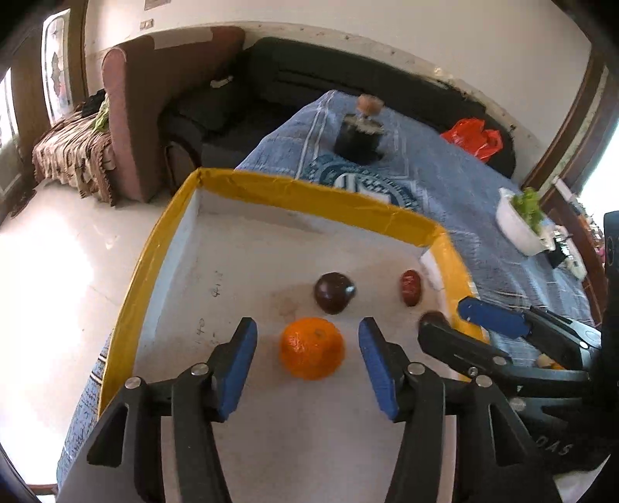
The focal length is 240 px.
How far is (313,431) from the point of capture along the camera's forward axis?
0.372ft

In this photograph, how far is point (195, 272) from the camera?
15.0 centimetres

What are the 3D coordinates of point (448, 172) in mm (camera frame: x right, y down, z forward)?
(265, -166, 373)

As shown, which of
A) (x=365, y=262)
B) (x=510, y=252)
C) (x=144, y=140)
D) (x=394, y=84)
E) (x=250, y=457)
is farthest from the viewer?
(x=394, y=84)

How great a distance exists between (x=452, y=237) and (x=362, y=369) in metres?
0.205

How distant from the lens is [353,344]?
0.498 feet

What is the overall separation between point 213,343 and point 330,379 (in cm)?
7.5

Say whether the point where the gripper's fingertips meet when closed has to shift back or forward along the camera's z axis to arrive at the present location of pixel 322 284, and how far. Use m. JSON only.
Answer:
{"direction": "forward", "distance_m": 0.024}

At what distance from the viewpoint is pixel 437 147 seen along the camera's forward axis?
0.432 metres

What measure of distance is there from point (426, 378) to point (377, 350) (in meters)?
0.025

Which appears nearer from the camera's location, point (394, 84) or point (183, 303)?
point (183, 303)

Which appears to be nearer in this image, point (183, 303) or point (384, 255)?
point (183, 303)

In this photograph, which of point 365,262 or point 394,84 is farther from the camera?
point 394,84

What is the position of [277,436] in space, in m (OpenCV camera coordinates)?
(-0.018, 0.100, 0.107)

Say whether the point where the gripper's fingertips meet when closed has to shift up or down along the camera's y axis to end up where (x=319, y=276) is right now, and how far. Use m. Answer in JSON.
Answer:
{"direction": "up", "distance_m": 0.023}

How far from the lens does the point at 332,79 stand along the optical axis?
1.075 metres

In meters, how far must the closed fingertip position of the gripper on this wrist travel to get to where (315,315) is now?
0.027

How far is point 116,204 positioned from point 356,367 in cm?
155.3

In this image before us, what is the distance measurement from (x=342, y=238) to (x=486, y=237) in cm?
24.9

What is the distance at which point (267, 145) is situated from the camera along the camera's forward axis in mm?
267

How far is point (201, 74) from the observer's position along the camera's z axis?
887 millimetres

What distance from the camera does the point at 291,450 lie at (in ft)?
0.340

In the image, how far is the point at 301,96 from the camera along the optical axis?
1.143m

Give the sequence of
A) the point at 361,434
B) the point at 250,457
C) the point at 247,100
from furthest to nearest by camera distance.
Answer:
the point at 247,100
the point at 361,434
the point at 250,457

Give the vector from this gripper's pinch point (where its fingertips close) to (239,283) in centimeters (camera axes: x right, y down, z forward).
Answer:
(-4.7, -1.9, 2.5)

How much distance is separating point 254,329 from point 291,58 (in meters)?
1.518

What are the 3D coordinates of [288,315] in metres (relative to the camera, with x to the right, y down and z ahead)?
(-0.013, 0.036, 0.152)
